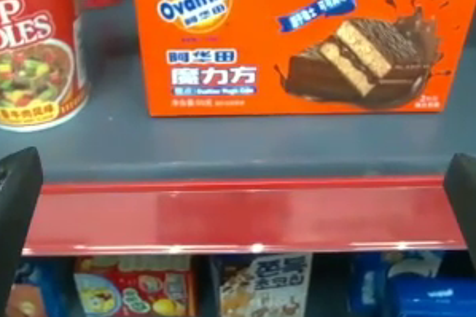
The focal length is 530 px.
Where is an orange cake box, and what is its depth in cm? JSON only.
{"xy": [306, 10], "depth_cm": 26.9}
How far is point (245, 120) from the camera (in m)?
0.31
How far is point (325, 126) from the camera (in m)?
0.30
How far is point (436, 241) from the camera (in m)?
0.29
